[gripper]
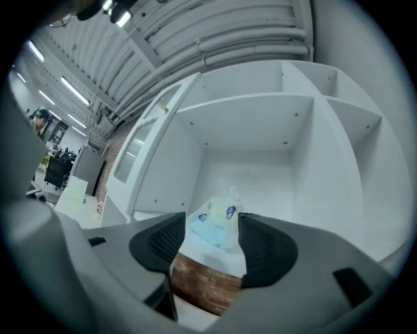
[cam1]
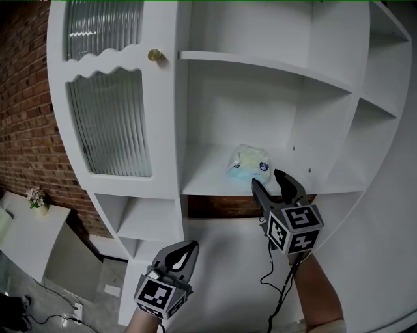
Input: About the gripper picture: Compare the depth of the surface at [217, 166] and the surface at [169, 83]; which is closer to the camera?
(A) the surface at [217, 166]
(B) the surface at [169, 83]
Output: A
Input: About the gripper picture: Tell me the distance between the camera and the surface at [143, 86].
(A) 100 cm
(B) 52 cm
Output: A
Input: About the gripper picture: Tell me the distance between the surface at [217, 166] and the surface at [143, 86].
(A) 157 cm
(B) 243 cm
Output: A
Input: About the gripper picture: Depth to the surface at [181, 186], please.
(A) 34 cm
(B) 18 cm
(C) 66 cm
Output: A
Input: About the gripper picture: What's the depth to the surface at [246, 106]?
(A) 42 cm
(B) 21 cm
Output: B
